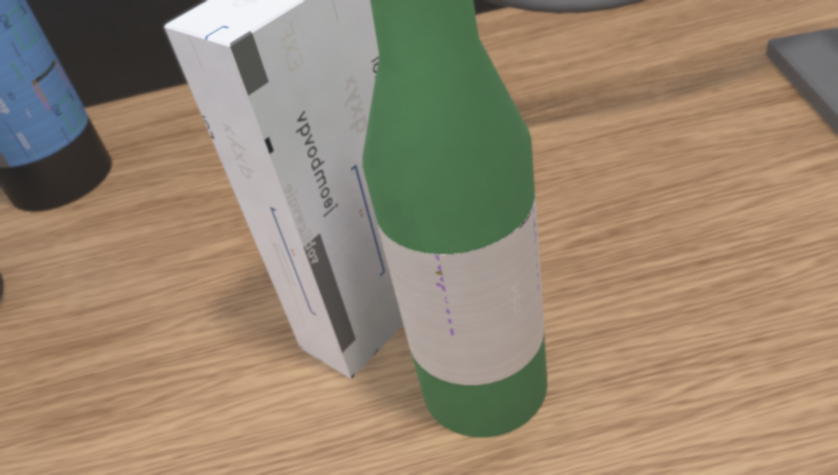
The camera is separated from the box near [299, 157] by 28.1 cm.
Pixel [376, 337] sits 36.5 cm from the camera.
When pixel [45, 101] and pixel [297, 419] are compared by distance to the camera, the closer is pixel [297, 419].
The depth of pixel [173, 347] is 39.6 cm.
Along the viewing axis, pixel [682, 143] lies beyond pixel [545, 315] by 8.4 cm.
Straight-line distance, pixel [682, 143] to the box near [299, 157]: 27.5 cm.
